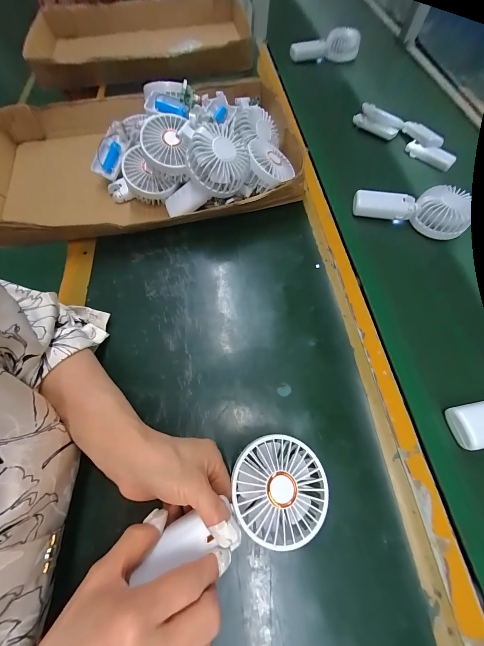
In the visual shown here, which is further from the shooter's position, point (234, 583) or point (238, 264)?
point (238, 264)

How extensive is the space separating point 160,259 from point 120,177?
0.180m

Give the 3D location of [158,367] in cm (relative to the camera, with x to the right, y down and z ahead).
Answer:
(-10.3, 5.5, 31.2)

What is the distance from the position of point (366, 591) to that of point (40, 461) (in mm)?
304

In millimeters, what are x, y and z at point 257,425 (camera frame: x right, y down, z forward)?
(18, 118, 290)

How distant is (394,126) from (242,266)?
515 mm

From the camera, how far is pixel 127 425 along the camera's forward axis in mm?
216

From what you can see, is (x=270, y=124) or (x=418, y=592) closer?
(x=418, y=592)

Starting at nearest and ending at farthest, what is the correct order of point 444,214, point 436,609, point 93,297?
point 436,609 < point 93,297 < point 444,214

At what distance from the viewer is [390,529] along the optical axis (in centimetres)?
24.7

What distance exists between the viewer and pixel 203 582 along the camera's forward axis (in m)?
0.177

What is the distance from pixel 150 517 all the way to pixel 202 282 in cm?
27.3

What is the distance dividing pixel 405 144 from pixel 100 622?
81.2 cm

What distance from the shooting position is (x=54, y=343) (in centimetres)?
25.0

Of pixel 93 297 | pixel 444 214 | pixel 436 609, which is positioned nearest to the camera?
pixel 436 609

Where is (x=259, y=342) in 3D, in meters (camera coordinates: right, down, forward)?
(0.023, 0.025, 0.326)

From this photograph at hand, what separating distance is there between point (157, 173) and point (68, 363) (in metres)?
0.302

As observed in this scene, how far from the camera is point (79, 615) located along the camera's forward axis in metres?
0.154

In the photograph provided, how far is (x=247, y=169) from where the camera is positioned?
37.1 centimetres

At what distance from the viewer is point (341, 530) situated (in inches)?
9.75

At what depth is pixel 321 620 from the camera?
0.730ft

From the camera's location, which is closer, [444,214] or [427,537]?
[427,537]

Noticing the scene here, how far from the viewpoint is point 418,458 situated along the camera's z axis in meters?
0.273
